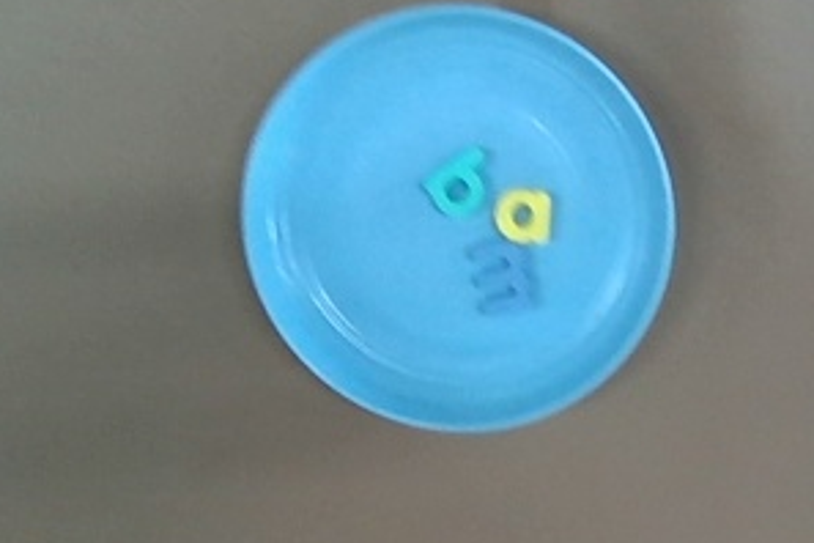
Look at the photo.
**Question:** Can I get the width of the blue plate near (330, 281)? Report lengths in centimeters. Round it. Reply in plain English.
**Answer:** Side to side, the width of the blue plate near (330, 281) is about 20 cm.

**Question:** How far is the blue plate near (330, 281) from me, looking through this camera? Report lengths in centimeters. Round it. Reply in plain English.
**Answer:** In camera coordinates, the blue plate near (330, 281) has a depth of 51 cm.

